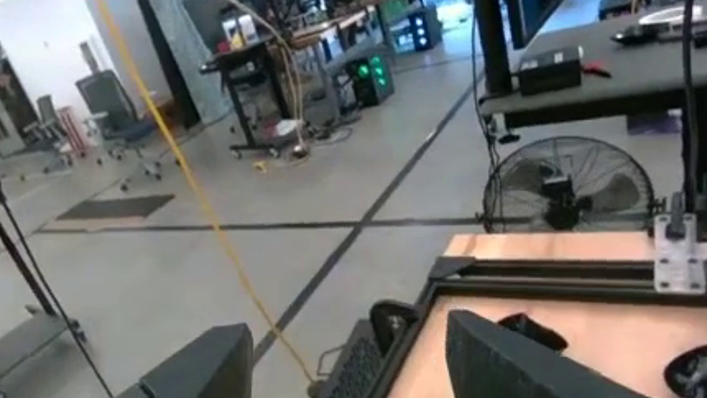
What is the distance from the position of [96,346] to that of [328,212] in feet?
5.059

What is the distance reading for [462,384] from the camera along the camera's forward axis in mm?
97

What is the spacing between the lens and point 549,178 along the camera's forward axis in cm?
197.7

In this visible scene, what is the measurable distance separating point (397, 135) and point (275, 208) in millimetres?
1235

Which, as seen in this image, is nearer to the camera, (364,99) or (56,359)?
(56,359)

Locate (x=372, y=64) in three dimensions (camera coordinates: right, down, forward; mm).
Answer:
(163, -1284, 5293)

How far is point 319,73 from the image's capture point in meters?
4.942

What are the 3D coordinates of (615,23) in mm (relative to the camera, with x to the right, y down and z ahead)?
(622, -416, 1377)

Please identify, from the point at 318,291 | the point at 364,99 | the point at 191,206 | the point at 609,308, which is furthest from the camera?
the point at 364,99

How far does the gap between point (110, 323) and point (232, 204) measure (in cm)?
136.7

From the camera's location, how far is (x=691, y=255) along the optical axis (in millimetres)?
737

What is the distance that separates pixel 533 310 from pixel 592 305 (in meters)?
0.073

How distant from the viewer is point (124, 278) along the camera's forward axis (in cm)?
326.7

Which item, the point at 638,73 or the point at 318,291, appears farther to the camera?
the point at 318,291

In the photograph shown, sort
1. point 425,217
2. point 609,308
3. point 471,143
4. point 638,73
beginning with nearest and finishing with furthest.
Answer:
point 609,308 < point 638,73 < point 425,217 < point 471,143

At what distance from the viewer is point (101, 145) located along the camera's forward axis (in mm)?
5350

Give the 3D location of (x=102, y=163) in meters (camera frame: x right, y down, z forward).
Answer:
(-2.803, -0.400, 5.716)

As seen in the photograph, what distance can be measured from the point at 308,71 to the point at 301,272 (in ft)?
8.926

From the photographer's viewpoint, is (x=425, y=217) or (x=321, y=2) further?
(x=321, y=2)

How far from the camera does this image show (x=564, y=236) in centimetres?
89.0

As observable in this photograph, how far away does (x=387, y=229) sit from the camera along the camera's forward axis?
2952mm

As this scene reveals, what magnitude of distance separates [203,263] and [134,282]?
1.527 ft

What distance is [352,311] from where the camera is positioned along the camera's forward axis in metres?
2.335
